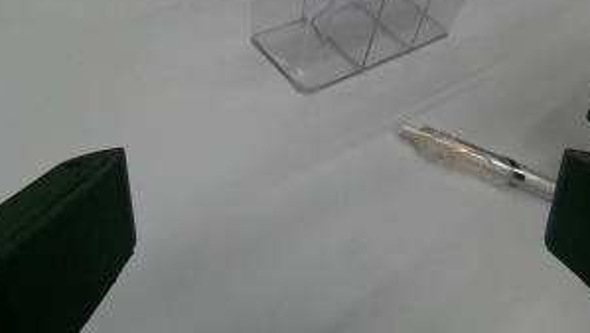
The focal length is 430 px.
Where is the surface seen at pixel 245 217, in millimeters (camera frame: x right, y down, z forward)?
(-21, 22, 186)

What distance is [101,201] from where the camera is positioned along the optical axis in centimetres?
8.0

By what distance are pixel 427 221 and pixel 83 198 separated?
156mm

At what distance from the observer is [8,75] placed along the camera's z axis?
0.726 feet

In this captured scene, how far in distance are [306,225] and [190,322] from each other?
61mm

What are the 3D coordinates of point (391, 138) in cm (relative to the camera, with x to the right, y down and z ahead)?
(5.1, -1.5, 22.5)

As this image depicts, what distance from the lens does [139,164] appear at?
0.646ft

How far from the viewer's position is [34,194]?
7.3cm

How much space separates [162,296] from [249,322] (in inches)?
1.34

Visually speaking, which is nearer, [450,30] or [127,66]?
[127,66]

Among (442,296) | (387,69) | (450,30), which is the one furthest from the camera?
(450,30)

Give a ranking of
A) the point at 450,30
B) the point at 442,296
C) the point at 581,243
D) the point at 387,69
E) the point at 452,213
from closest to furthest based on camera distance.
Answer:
the point at 581,243 → the point at 442,296 → the point at 452,213 → the point at 387,69 → the point at 450,30

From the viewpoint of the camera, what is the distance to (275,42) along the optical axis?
0.772ft

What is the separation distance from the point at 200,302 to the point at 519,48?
10.47 inches

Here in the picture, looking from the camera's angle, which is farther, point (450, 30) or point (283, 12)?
point (450, 30)

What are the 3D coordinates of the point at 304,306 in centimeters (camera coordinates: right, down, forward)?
(0.4, 5.4, 16.6)

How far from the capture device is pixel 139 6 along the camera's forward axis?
0.268m

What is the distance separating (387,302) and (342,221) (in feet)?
0.129

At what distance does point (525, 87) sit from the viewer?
0.264 metres

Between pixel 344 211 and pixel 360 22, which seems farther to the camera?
pixel 360 22

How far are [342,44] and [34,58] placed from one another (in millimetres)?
164

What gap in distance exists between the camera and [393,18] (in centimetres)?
23.3

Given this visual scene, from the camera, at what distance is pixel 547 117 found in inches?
9.81
